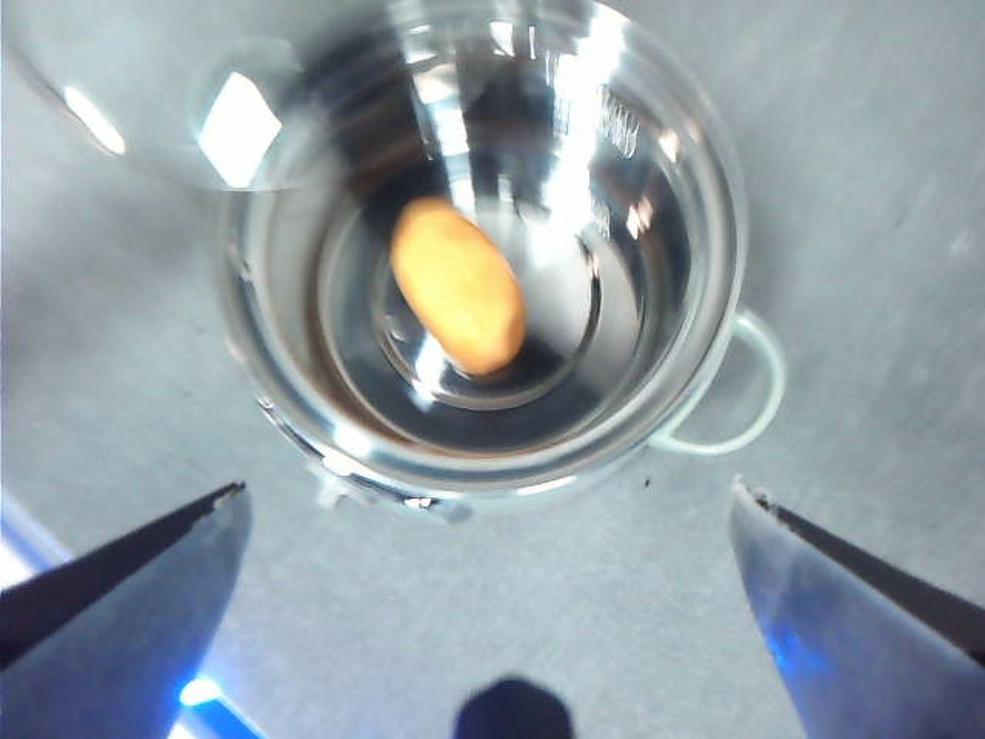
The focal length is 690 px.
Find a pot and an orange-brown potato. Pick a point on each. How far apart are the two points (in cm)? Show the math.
Pot: pixel (708, 277), depth ≈ 31.8 cm
Orange-brown potato: pixel (457, 291), depth ≈ 33.9 cm
Offset across the image ≈ 11.7 cm
Depth offset = 33.9 − 31.8 = 2.1 cm
Distance = √(offset across the image² + depth offset²) = √(11.7² + 2.1²) = 11.9 cm
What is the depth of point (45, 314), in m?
0.454
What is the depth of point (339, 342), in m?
0.387
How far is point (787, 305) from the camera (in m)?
0.449
